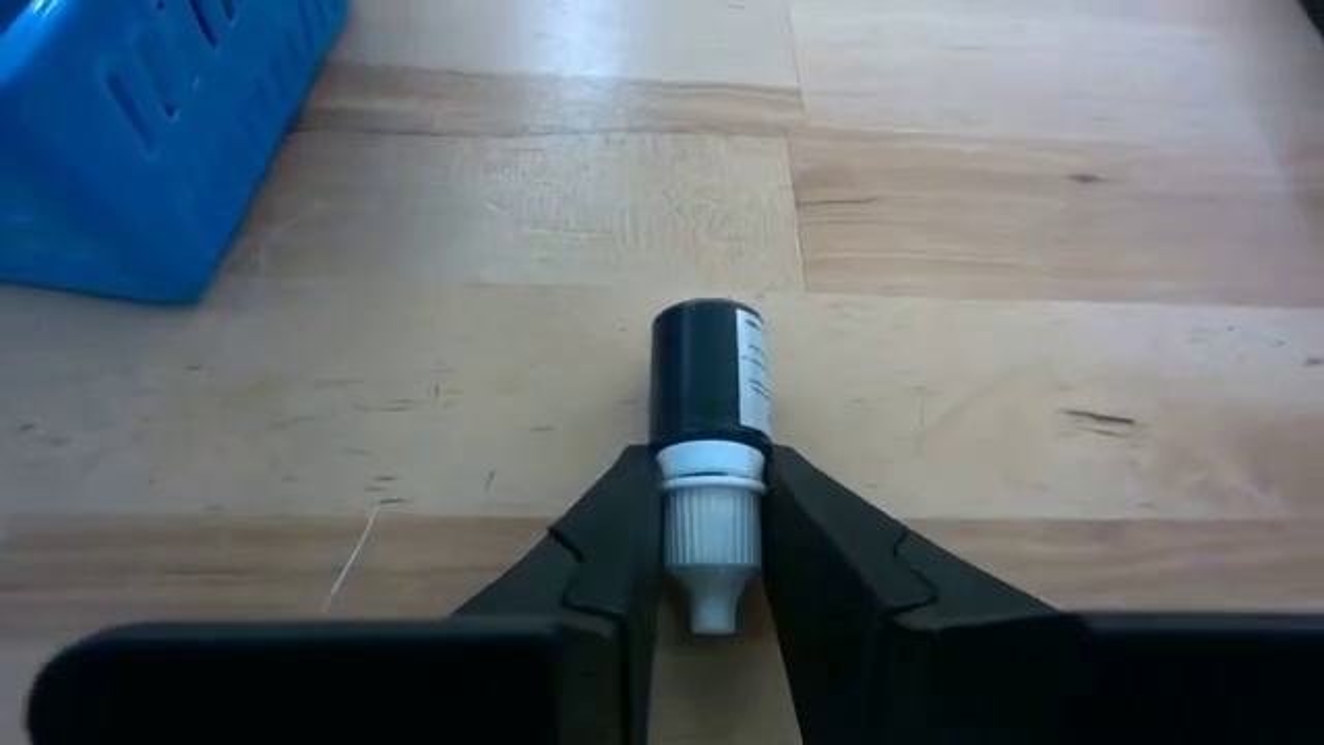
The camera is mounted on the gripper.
Teleop here, how wide is the small dark bottle seen at x=708, y=373 so I can set the jaws in cm? Number only.
1.4
Could you tell me how long the small dark bottle seen at x=708, y=373 is in the real world in cm? Number only.
4.8
Let me know the depth of the small dark bottle seen at x=708, y=373. Give it in cm. Number only.
9.8
